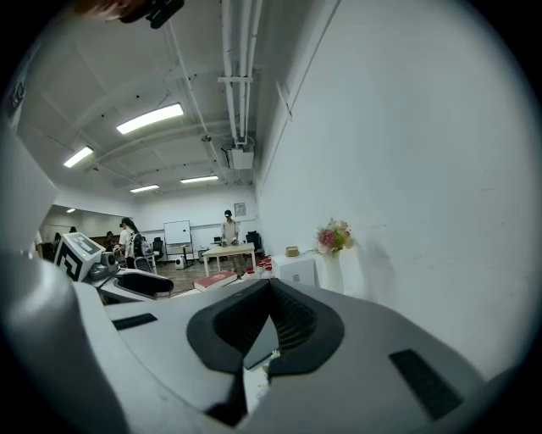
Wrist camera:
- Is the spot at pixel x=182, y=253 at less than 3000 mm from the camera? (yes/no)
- no
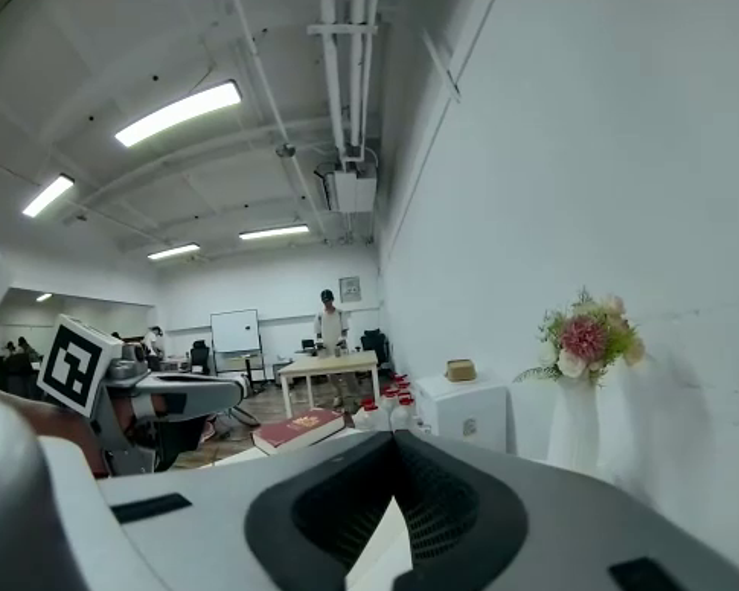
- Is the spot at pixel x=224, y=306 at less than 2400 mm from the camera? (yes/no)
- no
